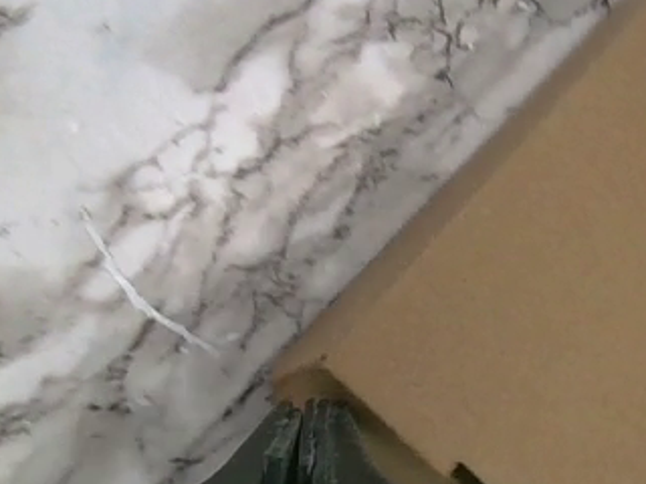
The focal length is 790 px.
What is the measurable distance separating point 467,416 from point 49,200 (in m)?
0.104

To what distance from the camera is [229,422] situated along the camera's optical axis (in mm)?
182

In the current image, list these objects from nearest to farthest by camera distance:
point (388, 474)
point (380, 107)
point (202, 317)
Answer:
point (388, 474) → point (202, 317) → point (380, 107)

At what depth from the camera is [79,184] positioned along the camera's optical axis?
0.182 m

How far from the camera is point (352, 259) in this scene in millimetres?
201

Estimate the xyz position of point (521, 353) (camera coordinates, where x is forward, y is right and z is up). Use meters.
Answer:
(0.148, 0.038, -0.021)

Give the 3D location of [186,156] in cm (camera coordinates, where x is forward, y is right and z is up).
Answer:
(19.2, -3.2, 2.0)

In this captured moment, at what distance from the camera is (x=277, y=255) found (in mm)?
194

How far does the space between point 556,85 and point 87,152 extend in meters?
0.112

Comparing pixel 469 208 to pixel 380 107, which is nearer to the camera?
pixel 469 208

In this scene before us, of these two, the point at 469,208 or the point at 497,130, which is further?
the point at 497,130

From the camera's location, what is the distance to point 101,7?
0.632ft

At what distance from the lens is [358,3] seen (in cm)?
21.6

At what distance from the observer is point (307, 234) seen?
19.8 centimetres

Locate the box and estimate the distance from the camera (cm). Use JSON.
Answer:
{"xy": [640, 249], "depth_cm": 16.2}

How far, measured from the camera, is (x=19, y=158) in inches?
7.06

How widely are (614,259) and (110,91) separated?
119 mm
